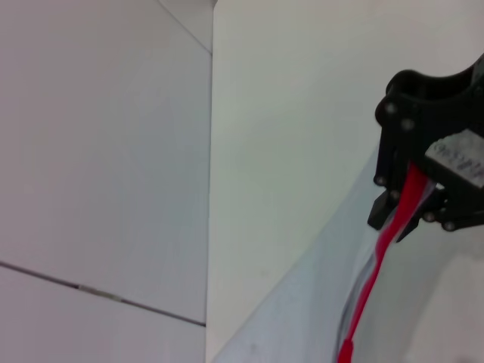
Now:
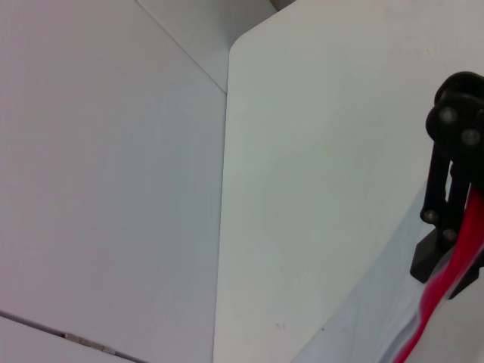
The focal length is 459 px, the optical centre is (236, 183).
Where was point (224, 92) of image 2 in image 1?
[210, 52]
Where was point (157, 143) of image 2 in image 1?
[148, 108]
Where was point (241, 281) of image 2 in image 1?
[231, 234]
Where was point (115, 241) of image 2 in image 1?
[115, 203]
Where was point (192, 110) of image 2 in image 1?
[179, 73]
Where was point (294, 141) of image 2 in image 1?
[277, 103]
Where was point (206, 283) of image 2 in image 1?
[199, 237]
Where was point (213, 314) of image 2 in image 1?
[206, 263]
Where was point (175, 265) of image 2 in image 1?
[170, 222]
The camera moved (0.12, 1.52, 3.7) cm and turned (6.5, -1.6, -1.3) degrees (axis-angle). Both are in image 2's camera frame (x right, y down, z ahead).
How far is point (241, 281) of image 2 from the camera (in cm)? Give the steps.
Match in image 1: (231, 234)
Lens distortion: small
With the camera's turn undone = (231, 234) rotated by (-6.5, 1.6, 1.3) degrees = (242, 288)
Parallax in y = 288 - 281 = 7 px, too small to triangulate
Estimated depth ≈ 46.2 cm
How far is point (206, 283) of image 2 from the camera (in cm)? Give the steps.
Match in image 1: (199, 237)
Lens distortion: small
With the camera's turn undone = (199, 237) rotated by (-6.5, 1.6, 1.3) degrees = (209, 290)
Parallax in y = 290 - 283 = 7 px, too small to triangulate
Estimated depth ≈ 46.8 cm
